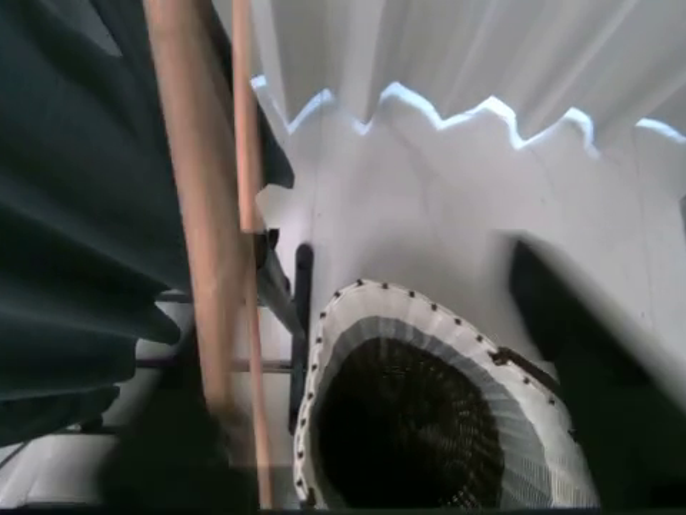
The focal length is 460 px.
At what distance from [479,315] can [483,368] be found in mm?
402

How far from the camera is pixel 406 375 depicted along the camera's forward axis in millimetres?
943

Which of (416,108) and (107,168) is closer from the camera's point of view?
(107,168)

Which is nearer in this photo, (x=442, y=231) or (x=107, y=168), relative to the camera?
(x=107, y=168)

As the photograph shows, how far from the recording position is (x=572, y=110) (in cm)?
116.2

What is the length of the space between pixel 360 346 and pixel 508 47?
663mm

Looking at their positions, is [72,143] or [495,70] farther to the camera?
[495,70]

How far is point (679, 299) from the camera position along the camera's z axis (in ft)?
3.638

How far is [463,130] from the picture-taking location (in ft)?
3.827

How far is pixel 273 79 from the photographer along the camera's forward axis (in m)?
1.047

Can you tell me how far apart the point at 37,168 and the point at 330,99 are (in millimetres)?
937

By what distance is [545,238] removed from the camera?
3.710 feet

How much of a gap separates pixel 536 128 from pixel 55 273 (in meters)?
1.094

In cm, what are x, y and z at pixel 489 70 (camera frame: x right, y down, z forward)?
(31.7, -40.6, 99.1)

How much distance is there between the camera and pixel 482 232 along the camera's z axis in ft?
3.674

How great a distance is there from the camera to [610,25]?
0.800 m

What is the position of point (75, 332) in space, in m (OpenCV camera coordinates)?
(-0.284, 0.079, 0.481)

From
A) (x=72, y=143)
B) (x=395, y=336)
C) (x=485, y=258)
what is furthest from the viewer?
(x=485, y=258)

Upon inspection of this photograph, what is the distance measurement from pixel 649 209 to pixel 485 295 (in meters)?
0.504

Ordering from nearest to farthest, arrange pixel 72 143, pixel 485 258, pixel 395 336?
pixel 72 143 < pixel 395 336 < pixel 485 258

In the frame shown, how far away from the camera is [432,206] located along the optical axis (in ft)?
3.683

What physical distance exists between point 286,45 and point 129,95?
678mm

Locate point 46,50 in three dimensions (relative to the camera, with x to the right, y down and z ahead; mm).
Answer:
(-164, -114, 249)
